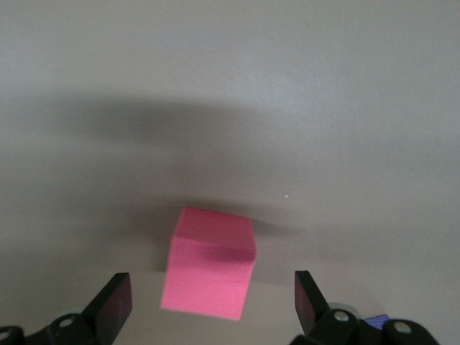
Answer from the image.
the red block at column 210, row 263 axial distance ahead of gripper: 3 centimeters
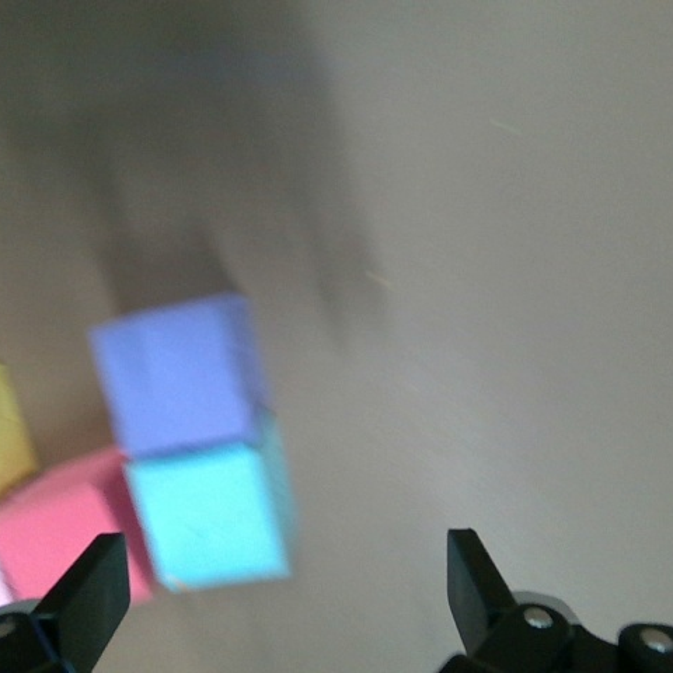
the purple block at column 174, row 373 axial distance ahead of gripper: 6 centimeters
